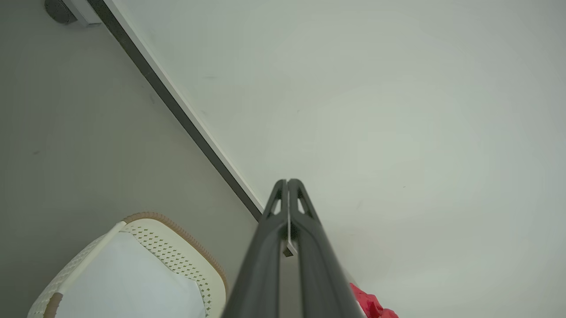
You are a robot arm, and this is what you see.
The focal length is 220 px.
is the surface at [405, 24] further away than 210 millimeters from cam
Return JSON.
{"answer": true}
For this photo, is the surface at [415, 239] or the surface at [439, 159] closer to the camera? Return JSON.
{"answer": "surface at [439, 159]"}
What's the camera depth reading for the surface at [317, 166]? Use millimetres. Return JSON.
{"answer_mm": 751}
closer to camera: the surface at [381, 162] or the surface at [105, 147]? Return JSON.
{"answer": "surface at [105, 147]"}
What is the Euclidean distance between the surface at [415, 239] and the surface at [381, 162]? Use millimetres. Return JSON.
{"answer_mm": 420}
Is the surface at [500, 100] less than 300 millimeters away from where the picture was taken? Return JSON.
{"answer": false}
